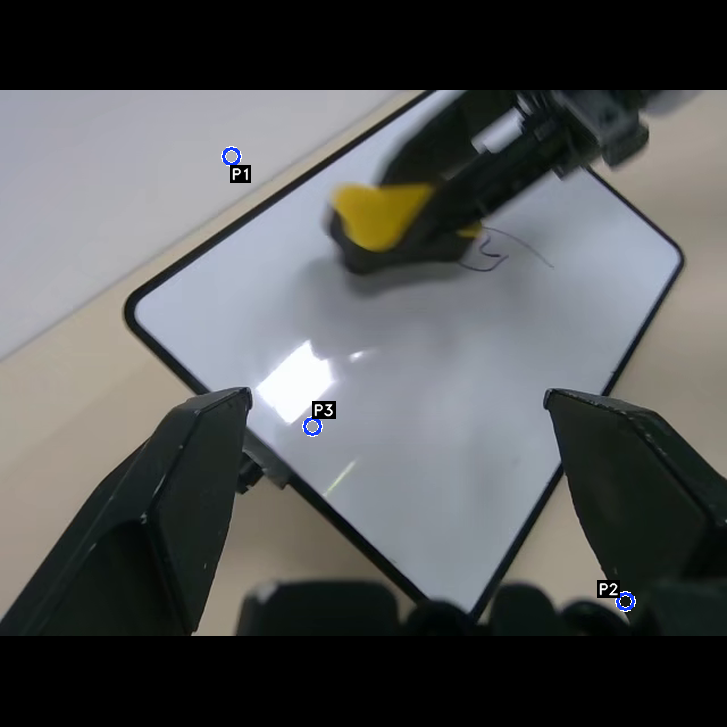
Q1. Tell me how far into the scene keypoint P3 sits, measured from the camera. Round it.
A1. 19 cm

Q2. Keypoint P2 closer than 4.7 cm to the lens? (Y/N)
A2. N

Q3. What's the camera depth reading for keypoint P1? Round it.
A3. 39 cm

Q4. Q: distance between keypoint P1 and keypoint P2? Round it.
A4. 41 cm

